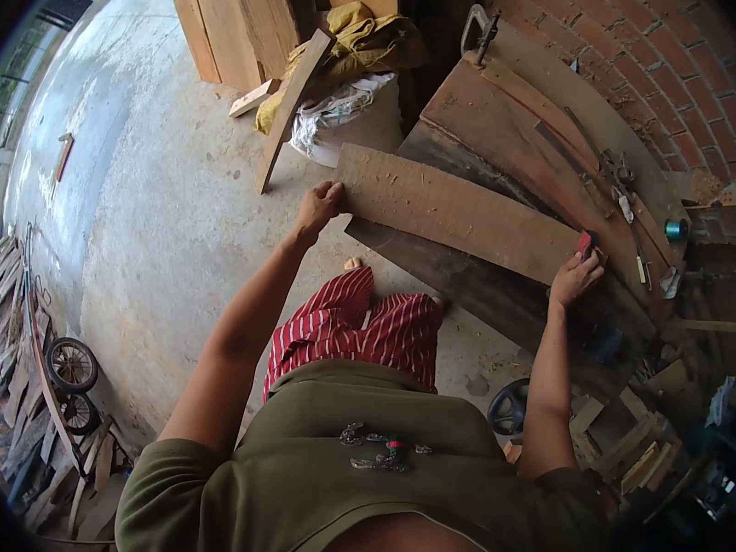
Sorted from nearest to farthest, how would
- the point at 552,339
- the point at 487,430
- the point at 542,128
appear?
1. the point at 487,430
2. the point at 552,339
3. the point at 542,128

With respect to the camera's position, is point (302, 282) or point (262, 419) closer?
point (262, 419)

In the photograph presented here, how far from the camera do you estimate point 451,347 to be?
1.304 meters

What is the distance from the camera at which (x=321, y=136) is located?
33.62 inches

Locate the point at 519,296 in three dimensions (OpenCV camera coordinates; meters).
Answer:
(0.308, 0.041, 0.519)

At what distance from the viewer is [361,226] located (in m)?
0.522

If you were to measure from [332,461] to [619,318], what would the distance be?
72.0 cm

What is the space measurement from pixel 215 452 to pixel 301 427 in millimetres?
82

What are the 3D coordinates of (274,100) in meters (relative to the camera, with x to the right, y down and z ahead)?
(-0.322, -0.593, 0.785)

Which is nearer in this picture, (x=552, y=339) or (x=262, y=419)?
(x=262, y=419)

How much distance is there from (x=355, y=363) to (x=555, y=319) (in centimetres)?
35.6

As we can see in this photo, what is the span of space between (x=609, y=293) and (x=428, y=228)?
0.469 meters

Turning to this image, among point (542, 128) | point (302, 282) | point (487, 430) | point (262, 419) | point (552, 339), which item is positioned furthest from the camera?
point (302, 282)

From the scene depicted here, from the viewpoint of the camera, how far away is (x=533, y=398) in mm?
344

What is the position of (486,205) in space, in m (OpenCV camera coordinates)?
(0.217, -0.131, 0.480)

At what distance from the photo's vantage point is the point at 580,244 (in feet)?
1.457

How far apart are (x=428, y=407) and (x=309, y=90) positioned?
849 millimetres

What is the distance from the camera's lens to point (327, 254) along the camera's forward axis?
1289 mm

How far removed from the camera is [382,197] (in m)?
0.499

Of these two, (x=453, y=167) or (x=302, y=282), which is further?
(x=302, y=282)

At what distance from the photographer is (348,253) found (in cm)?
127.7

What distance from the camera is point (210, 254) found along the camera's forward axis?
1324 mm

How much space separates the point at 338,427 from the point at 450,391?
1.341 metres
